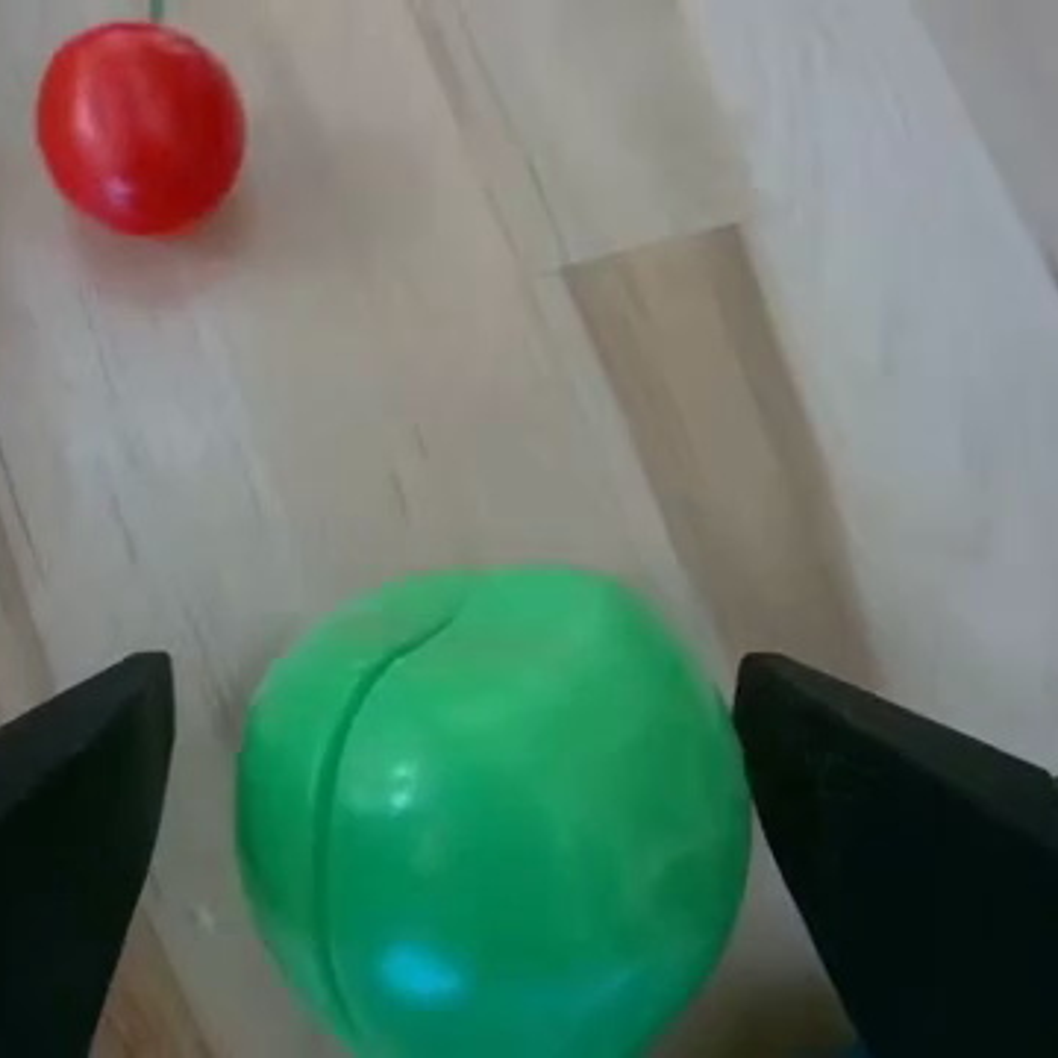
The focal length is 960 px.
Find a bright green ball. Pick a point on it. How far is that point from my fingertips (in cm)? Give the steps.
Where the fingertips would meet: pixel (478, 705), depth ≈ 11.0 cm
Bright green ball: pixel (495, 789), depth ≈ 8.1 cm
Ahead = object depth - fingertip depth = 8.1 - 11.0 = -2.9 cm
Right of the fingertips ≈ -0.1 cm
Down from the fingertips ≈ 0.2 cm
Straight-line distance = √(ahead² + right² + down²) = √((-2.9)² + (-0.1)² + 0.2²) = 2.9 cm
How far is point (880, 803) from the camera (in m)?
0.081
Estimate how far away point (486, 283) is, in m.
0.137
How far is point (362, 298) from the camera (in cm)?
13.3
